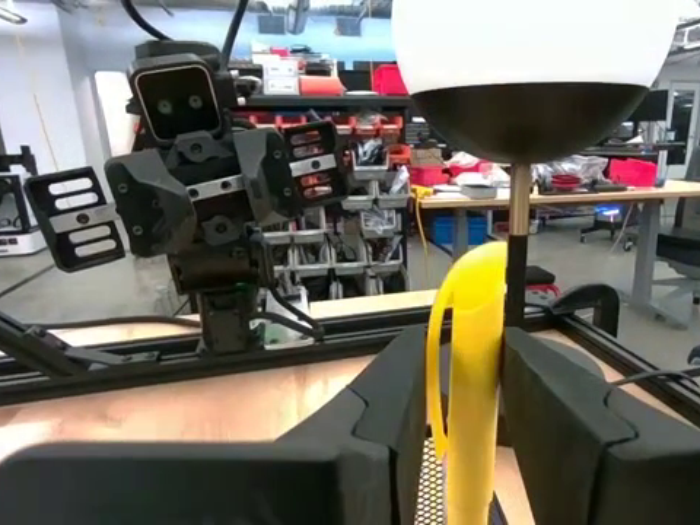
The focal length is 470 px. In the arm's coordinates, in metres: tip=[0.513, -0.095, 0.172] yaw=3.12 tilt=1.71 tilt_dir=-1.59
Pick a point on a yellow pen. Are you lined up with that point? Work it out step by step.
Yellow pen: at (467, 358)
Where the gripper would land, going straight down: (460, 343)
Gap right in the picture ≈ 0.002 m
Gap up in the picture ≈ -0.001 m
Picture right, in the arm's axes = (cos(yaw), sin(yaw)) = (cos(3.12), sin(3.12)) = (-1.000, 0.022)
Picture up, in the arm's axes = (-sin(yaw), cos(yaw)) = (-0.022, -1.000)
Move = gap right × picture right + gap up × picture up = 0.002 × (-1.000, 0.022) + (-0.001) × (-0.022, -1.000) = (-0.002, 0.001) m
Goal = tip + move = (0.513, -0.095) + (-0.002, 0.001) = (0.511, -0.094) m
Distance to move = √((-0.002)² + 0.001²) = 0.002 m
Lined up (within 0.02 m)? 0.002 < 0.02, so yes
